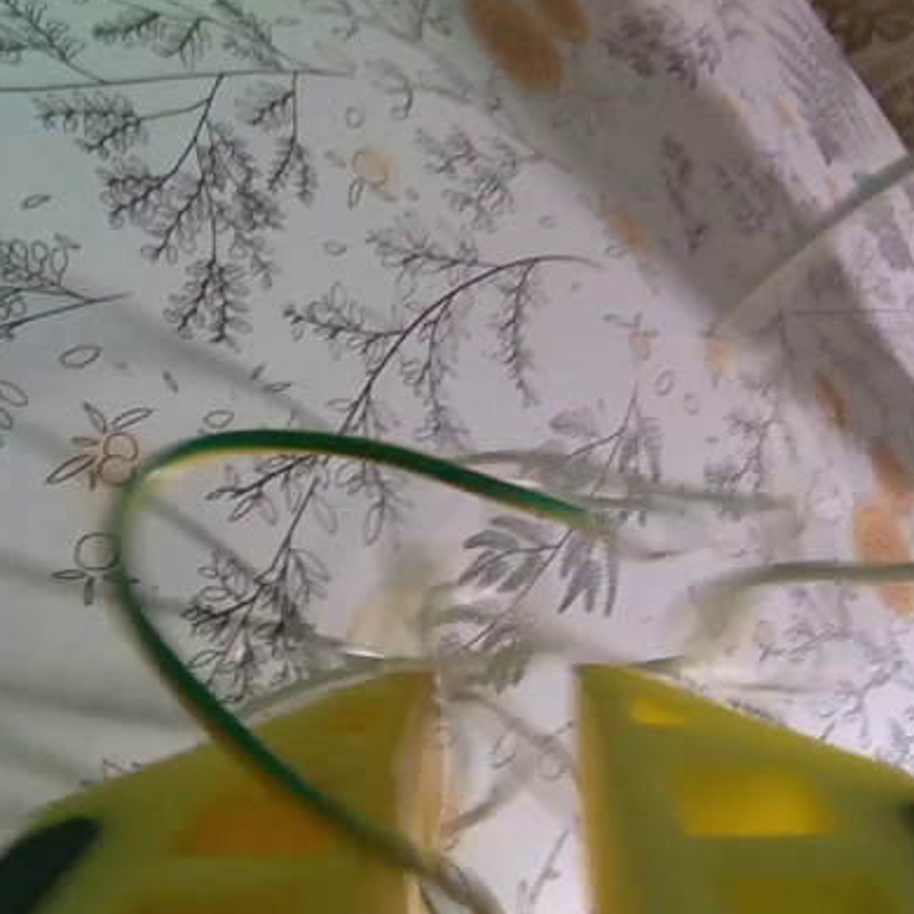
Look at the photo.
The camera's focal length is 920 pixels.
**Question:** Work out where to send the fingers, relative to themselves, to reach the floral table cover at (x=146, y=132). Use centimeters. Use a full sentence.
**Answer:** The hand-frame displacement from the fingertips to the floral table cover is 6.4cm to the left, 4.0cm up and 10.0cm forward.

